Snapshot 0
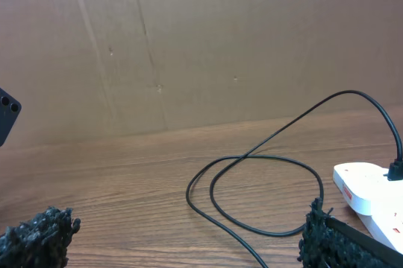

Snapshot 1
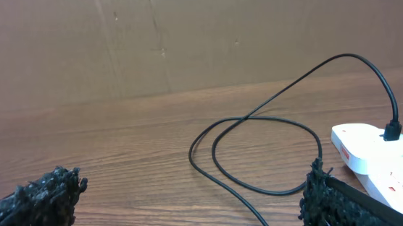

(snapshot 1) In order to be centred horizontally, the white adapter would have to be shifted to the left.
